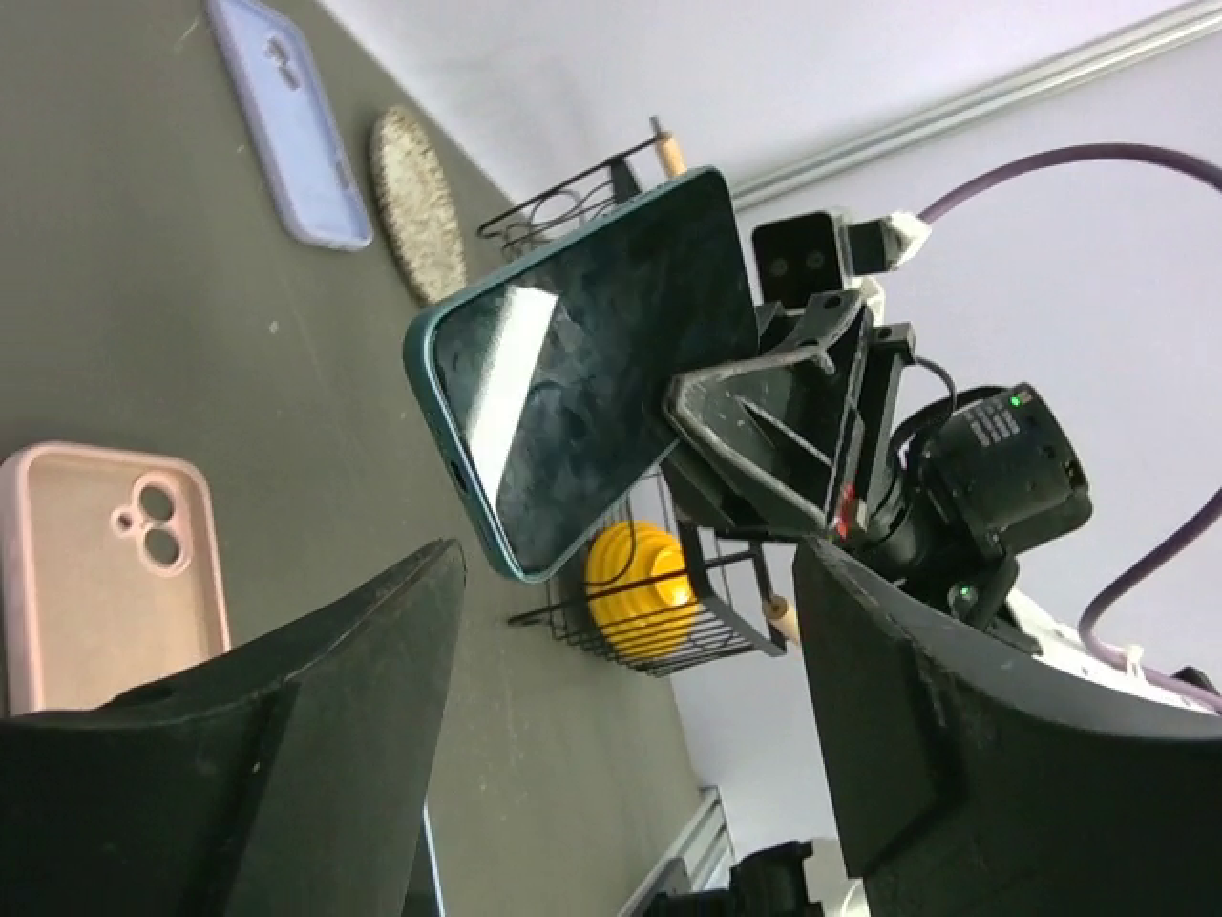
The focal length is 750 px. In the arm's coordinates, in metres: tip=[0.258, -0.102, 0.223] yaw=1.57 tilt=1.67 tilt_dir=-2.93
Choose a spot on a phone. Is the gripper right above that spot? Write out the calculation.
Phone: pixel (541, 371)
Spot straight below the gripper: left of the picture
Gap right in the picture ≈ -0.020 m, after correcting for the viewing angle (in raw pixels, the point is right of the landing spot)
Gap up in the picture ≈ 0.052 m
Picture right, in the arm's axes = (cos(yaw), sin(yaw)) = (cos(1.57), sin(1.57)) = (0.001, 1.000)
Picture up, in the arm's axes = (-sin(yaw), cos(yaw)) = (-1.000, 0.001)
Move = gap right × picture right + gap up × picture up = -0.020 × (0.001, 1.000) + 0.052 × (-1.000, 0.001) = (-0.052, -0.020) m
New position = tip + move = (0.258, -0.102) + (-0.052, -0.020) = (0.206, -0.122) m
Length of the move = √((-0.052)² + (-0.020)²) = 0.056 m
Lined up (within 0.02 m)? 0.056 ≥ 0.02, so no
